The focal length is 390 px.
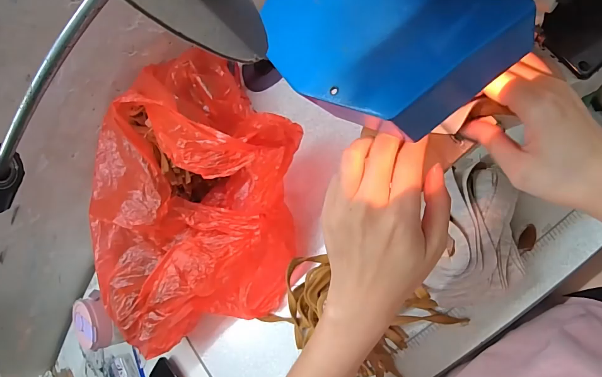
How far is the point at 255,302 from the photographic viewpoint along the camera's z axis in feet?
1.665

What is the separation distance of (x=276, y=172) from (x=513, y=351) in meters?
0.317

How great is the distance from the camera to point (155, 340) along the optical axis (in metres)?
0.481

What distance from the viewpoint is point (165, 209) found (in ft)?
1.520

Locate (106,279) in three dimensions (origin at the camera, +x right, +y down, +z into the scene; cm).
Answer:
(-29.5, 11.7, 51.2)

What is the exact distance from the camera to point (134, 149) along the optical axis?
45.0 cm

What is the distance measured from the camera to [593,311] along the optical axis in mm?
347

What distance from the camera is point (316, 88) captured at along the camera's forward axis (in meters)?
0.174

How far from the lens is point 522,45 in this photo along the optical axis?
0.510ft

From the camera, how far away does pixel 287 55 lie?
185 millimetres

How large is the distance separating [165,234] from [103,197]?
115mm

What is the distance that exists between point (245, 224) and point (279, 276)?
0.293ft

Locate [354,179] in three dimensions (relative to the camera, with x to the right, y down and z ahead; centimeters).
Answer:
(3.3, -0.5, 23.8)

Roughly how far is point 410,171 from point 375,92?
0.286 feet

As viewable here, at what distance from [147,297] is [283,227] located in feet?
0.679

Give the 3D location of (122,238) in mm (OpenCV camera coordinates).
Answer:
(-264, 61, 519)

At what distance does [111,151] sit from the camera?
0.486 metres

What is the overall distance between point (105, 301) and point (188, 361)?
180mm
